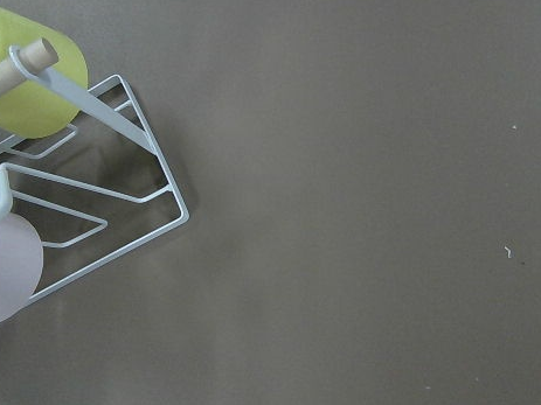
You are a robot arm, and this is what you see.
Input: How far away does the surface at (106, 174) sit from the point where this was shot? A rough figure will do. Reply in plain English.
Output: Measured from the camera, the surface at (106, 174) is 42 centimeters away.
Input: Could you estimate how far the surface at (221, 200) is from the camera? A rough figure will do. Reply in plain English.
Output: The image puts the surface at (221, 200) at a depth of 41 centimeters.
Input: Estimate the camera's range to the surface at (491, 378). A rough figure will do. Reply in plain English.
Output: The camera sees the surface at (491, 378) at a depth of 36 centimeters.
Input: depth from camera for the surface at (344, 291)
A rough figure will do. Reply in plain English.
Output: The surface at (344, 291) is at a depth of 39 centimeters.
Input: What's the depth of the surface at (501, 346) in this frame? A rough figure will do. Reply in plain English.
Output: From the viewpoint of this photo, the surface at (501, 346) is 36 centimeters away.
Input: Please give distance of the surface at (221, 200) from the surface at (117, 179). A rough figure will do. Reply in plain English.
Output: The distance of the surface at (221, 200) from the surface at (117, 179) is about 9 centimeters.
